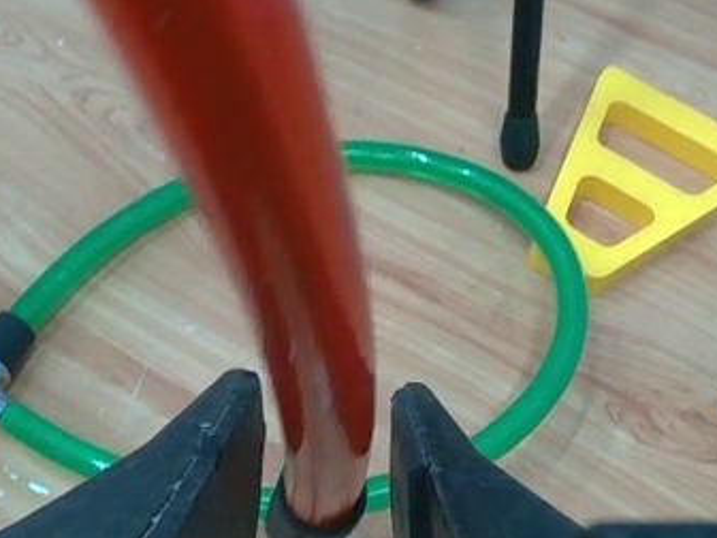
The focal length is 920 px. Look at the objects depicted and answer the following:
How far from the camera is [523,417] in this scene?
311 mm

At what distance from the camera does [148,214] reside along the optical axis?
38.5 centimetres

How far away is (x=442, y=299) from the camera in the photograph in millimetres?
382

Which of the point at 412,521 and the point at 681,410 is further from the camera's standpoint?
the point at 681,410

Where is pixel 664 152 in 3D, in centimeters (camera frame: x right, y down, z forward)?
(14.8, -5.6, 44.3)

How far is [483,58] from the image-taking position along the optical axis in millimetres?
478

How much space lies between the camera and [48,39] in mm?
464

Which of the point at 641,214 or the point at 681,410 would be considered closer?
the point at 681,410

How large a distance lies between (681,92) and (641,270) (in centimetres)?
12.5

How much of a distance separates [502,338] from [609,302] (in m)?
0.05

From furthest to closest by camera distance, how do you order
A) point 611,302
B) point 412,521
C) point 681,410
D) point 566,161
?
point 566,161 → point 611,302 → point 681,410 → point 412,521

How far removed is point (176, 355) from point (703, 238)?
23.9 cm

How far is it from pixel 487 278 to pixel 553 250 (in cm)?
3.5

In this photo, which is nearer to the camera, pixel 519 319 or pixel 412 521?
pixel 412 521

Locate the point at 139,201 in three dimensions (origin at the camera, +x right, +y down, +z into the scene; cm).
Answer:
(-9.2, -2.8, 38.7)

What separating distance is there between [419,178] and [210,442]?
32.3cm

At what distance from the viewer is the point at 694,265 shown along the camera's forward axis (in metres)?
0.40

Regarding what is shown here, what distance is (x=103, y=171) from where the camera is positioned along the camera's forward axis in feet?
1.35

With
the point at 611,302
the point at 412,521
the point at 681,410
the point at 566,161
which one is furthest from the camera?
the point at 566,161

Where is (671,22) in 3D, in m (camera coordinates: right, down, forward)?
(0.174, -0.136, 0.508)

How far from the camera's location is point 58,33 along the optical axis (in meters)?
0.47

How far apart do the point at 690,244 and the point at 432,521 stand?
35.4 centimetres

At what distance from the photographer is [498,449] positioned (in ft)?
1.00
